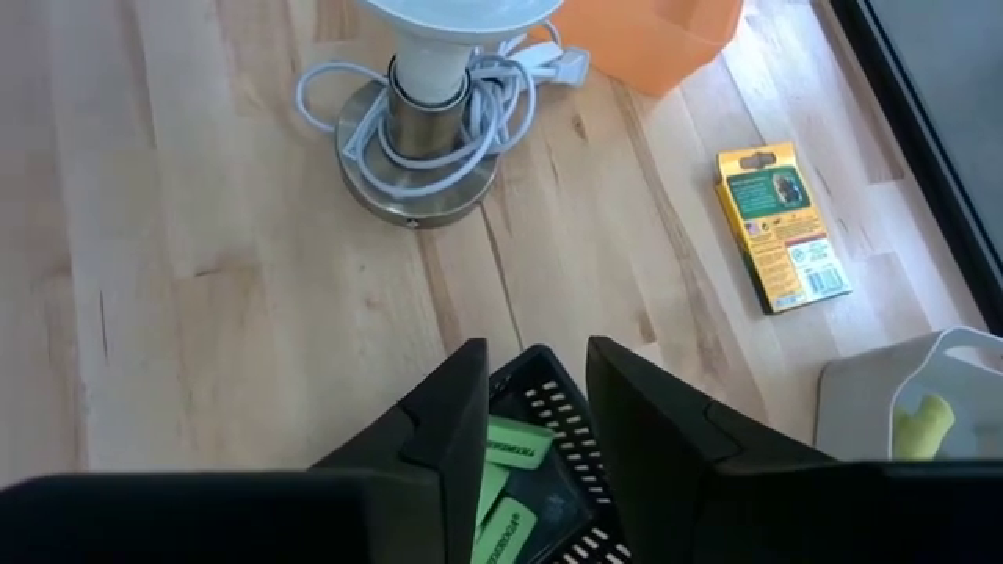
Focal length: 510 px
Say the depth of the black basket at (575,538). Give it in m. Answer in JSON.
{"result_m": 0.272}
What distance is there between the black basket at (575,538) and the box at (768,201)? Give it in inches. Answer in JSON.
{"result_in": 10.2}
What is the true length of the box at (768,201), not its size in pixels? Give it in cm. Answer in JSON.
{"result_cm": 11.6}
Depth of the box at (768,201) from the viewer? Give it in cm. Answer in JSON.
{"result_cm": 35.8}
